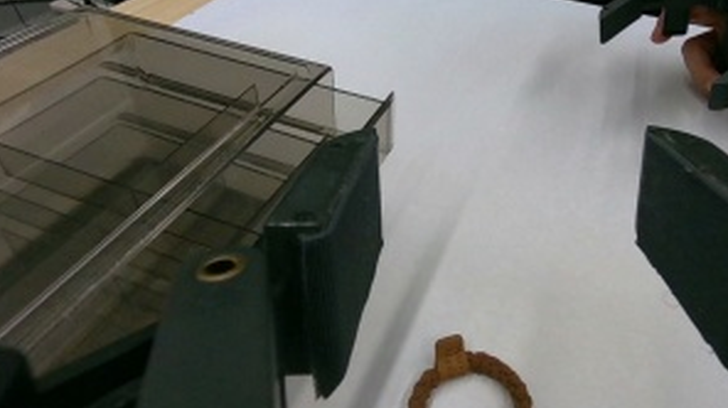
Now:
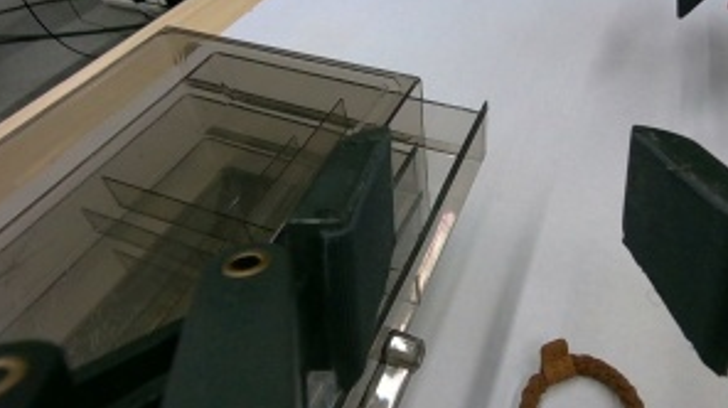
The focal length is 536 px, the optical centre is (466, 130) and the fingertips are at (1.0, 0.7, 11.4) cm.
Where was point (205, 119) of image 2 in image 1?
[117, 102]
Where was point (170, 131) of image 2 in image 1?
[79, 113]
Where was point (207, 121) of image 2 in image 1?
[121, 106]
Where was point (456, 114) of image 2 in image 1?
[363, 104]
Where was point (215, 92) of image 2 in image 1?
[129, 75]
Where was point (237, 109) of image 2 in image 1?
[148, 92]
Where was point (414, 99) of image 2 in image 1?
[323, 87]
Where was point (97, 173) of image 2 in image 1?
out of view
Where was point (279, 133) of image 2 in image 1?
[185, 118]
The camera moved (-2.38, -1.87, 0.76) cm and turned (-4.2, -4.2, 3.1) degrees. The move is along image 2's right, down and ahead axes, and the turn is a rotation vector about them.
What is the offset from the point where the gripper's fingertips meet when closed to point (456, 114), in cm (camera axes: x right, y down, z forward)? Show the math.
Match in image 1: (363, 104)
Lens distortion: small
Corrected for the turn = (363, 104) rotated by (4.2, 4.2, -3.1) degrees = (400, 69)
Disparity in x = 400 - 456 = -56 px
Pixels from centre = 400 - 466 = -66 px
Depth = (focal length * move right - pixels from centre * move ahead) / disparity = (536 * (-2.38) - (-66) * 0.76) / (-56) = (-1275.68 - (-50.16)) / (-56) = -1225.52 / (-56) = 21.9 cm
Right of the camera = (x - centre x) * depth / focal length = (456 - 466) * 21.9 / 536 = -0.4 cm
Down from the camera = (y - centre y) * depth / focal length = (114 - 130) * 21.9 / 536 = -0.7 cm
Offset = (right, down, depth) - fingertips = (-0.4, -0.7, 21.9) - (1.0, 0.7, 11.4) = (-1.4, -1.4, 10.5) cm
Between the fingers? no
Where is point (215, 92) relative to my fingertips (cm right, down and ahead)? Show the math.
Match in image 1: (129, 75)
Lens distortion: small
Corrected for the turn = (129, 75) rotated by (4.2, 4.2, -3.1) degrees = (175, 55)
Disparity in x = 175 - 215 = -40 px
Pixels from centre = 175 - 466 = -291 px
Depth = (focal length * move right - pixels from centre * move ahead) / disparity = (536 * (-2.38) - (-291) * 0.76) / (-40) = (-1275.68 - (-221.16)) / (-40) = -1054.52 / (-40) = 26.4 cm
Right of the camera = (x - centre x) * depth / focal length = (215 - 466) * 26.4 / 536 = -12.4 cm
Down from the camera = (y - centre y) * depth / focal length = (92 - 130) * 26.4 / 536 = -1.9 cm
Offset = (right, down, depth) - fingertips = (-12.4, -1.9, 26.4) - (1.0, 0.7, 11.4) = (-13.4, -2.6, 15.0) cm
Between the fingers? no
